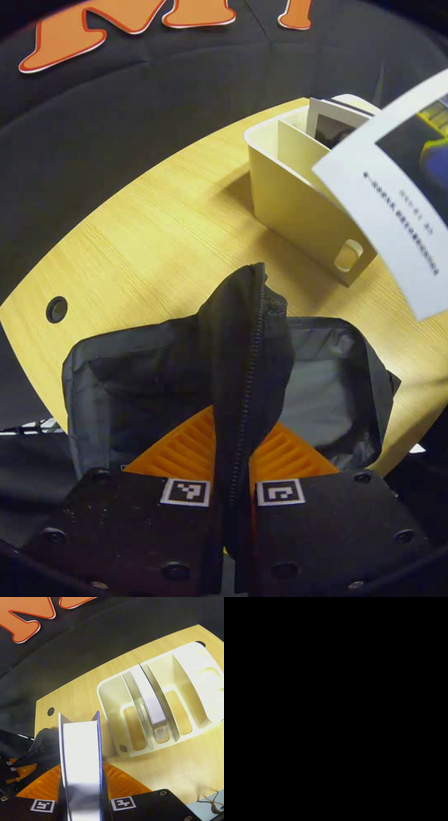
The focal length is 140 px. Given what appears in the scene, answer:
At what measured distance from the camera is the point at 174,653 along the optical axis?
0.339 m

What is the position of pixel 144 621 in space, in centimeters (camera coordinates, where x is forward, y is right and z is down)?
(43.7, 15.4, -37.9)

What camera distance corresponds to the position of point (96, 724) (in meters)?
0.113

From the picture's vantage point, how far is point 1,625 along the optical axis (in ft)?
0.811

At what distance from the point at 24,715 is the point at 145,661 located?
3.196 ft

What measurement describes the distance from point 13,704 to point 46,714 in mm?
280

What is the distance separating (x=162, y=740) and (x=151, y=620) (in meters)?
0.506

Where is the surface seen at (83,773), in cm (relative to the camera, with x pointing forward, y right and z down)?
(10.2, -2.0, 6.0)

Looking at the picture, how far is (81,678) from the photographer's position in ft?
2.332

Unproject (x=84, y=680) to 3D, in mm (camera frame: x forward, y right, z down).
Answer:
(693, -135, -165)

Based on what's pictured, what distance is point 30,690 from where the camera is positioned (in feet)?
2.232

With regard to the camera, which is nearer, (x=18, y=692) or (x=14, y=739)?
(x=18, y=692)

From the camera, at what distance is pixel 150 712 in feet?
0.880

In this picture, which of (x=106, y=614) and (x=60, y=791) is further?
(x=106, y=614)

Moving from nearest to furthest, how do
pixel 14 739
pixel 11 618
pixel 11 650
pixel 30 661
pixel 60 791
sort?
pixel 60 791, pixel 11 618, pixel 11 650, pixel 30 661, pixel 14 739

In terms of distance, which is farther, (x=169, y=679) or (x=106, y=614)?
(x=169, y=679)

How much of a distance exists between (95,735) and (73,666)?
1.918 feet

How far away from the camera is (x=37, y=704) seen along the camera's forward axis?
79.1 cm

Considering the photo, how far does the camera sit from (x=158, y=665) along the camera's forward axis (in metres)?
0.376

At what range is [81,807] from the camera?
3.60 inches

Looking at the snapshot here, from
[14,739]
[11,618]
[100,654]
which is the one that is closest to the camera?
[11,618]

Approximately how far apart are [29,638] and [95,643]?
0.837 ft

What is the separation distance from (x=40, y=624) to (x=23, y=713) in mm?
815
